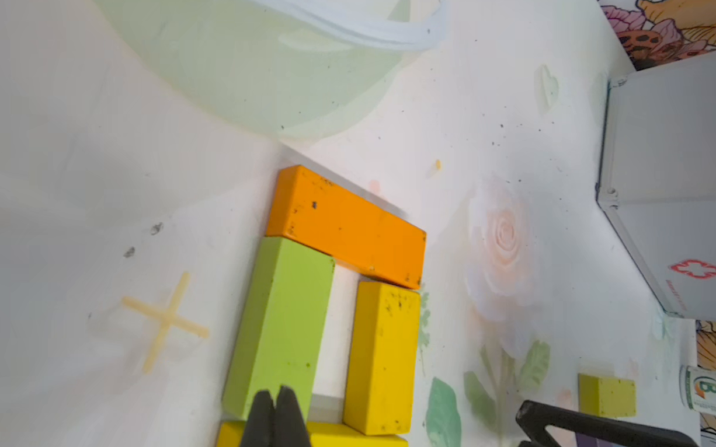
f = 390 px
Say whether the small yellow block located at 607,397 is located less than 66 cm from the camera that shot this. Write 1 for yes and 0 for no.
1
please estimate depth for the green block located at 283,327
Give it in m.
0.14 m
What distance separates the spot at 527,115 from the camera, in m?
0.34 m
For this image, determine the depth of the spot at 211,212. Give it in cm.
14 cm
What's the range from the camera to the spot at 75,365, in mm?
106 mm
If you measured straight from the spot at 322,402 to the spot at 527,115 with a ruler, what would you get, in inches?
11 in
